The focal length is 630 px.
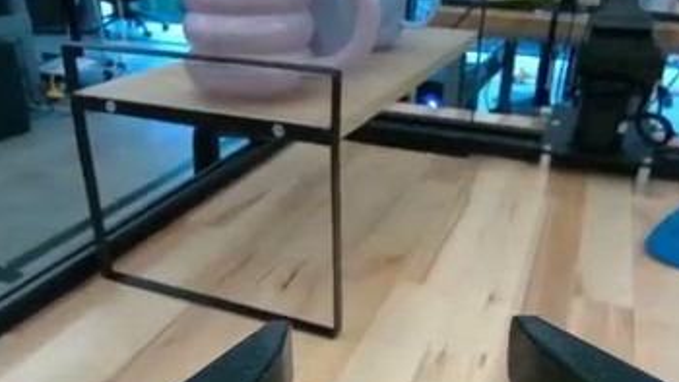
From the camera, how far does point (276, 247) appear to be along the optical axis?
54.7cm

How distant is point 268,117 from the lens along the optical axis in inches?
15.48

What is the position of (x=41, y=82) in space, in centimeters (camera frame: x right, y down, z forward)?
(-171.3, -62.0, 365.9)

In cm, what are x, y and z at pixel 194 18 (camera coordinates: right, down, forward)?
(-9.3, -11.0, 41.2)

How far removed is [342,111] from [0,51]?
3374 mm

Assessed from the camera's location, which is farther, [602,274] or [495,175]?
[495,175]

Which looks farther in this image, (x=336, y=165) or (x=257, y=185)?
(x=257, y=185)

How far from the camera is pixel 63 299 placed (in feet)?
1.527

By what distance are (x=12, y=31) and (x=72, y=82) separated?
3.480 meters

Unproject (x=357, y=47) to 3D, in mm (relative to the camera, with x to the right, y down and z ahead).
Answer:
(12, -90, 406)

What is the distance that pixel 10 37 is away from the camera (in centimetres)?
339.6

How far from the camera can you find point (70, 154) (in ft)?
10.537

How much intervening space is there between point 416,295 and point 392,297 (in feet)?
0.061

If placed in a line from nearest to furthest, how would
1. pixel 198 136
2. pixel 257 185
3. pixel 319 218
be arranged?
1. pixel 319 218
2. pixel 257 185
3. pixel 198 136

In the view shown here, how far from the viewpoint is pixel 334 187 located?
38.5 cm

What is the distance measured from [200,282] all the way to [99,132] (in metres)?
3.325

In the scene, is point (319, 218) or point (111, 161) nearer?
point (319, 218)

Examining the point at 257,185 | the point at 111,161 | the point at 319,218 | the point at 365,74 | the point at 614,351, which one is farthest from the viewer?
the point at 111,161

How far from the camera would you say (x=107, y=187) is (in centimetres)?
284.2

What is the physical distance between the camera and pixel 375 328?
0.437 m

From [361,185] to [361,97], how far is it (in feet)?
0.841

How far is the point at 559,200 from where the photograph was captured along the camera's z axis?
65.2 cm

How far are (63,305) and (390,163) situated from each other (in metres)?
0.406
